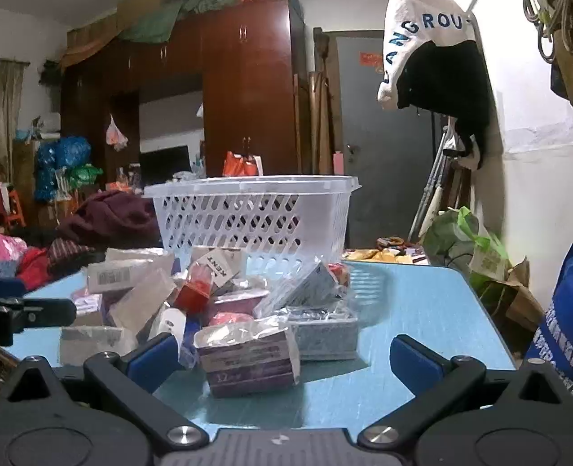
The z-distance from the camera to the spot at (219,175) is 2.74 metres.
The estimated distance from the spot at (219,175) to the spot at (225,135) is 0.34 metres.
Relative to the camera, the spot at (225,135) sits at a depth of 2.66 metres.
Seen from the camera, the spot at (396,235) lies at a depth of 2.76 metres.
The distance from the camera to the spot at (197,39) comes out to 2.53 metres.
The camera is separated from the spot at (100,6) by 2.83 metres.
